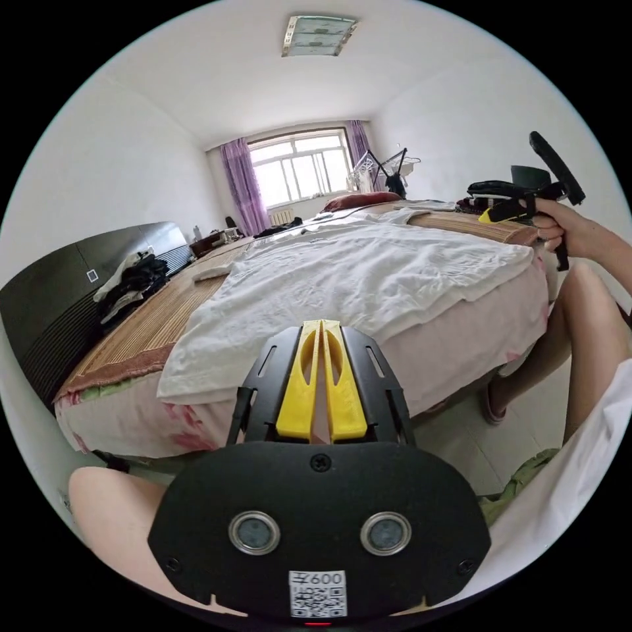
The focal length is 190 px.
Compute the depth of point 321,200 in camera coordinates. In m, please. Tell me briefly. Approximately 3.88 meters.
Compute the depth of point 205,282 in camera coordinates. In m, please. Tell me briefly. Approximately 0.63 meters.
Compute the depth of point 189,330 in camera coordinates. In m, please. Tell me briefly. Approximately 0.30 meters.
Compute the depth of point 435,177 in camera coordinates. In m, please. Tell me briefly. Approximately 2.27 meters.
